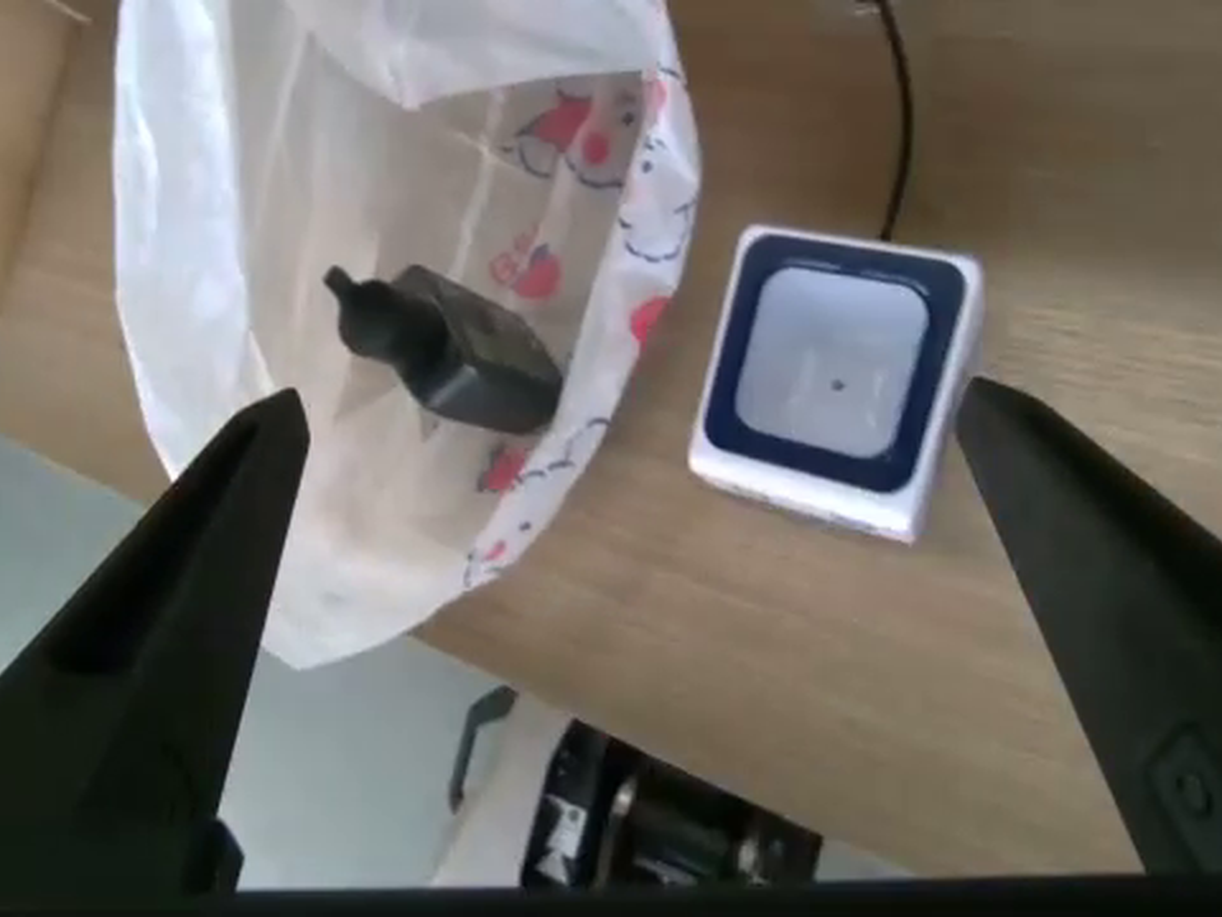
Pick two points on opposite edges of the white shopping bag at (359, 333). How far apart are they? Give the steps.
Physical size ≈ 20.3 cm
Endpoints: (126, 333), (645, 333)
Apparent size = 645 − 126 = 519 px
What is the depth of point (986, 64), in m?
0.364
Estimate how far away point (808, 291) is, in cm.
32.1
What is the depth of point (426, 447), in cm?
44.9
